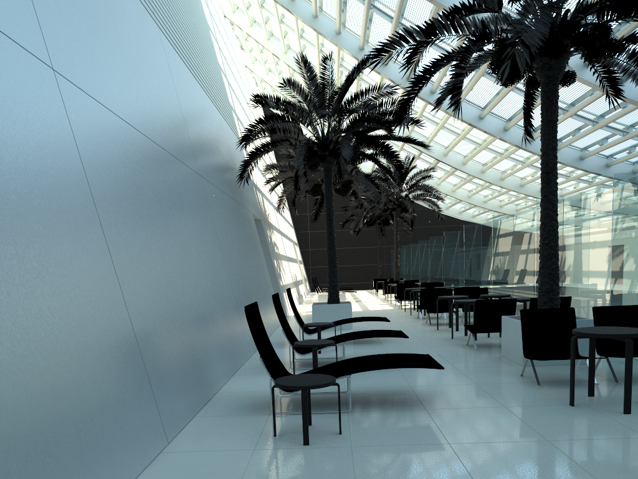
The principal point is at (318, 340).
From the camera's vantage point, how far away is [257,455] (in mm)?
4460

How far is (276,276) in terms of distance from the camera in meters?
17.9

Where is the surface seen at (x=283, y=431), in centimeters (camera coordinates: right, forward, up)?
(-33, 509, -85)

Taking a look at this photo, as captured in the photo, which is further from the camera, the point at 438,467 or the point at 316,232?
the point at 316,232

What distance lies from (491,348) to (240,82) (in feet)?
64.5

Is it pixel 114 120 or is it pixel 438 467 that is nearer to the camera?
pixel 438 467

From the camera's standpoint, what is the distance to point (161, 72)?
846 centimetres

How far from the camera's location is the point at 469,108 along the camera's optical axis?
1894cm

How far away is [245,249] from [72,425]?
9557 millimetres

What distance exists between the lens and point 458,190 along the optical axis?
31086mm

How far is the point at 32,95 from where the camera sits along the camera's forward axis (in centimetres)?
398

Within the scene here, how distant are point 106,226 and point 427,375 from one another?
15.0 ft

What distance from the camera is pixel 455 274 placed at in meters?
18.9

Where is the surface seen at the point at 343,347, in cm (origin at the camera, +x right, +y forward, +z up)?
(37, 820, -10)

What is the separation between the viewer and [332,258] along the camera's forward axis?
13855 mm

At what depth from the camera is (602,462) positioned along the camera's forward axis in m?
4.01

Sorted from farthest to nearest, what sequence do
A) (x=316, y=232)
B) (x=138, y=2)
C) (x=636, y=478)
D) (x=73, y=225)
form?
(x=316, y=232), (x=138, y=2), (x=73, y=225), (x=636, y=478)

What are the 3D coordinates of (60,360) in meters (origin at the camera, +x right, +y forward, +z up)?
(-1.63, 3.43, -0.13)

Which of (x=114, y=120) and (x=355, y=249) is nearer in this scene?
(x=114, y=120)

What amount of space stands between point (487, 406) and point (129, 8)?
23.4ft

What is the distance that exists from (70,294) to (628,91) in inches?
559

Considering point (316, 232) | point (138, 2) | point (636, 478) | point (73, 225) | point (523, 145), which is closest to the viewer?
point (636, 478)

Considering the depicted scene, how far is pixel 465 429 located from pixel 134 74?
19.4 ft
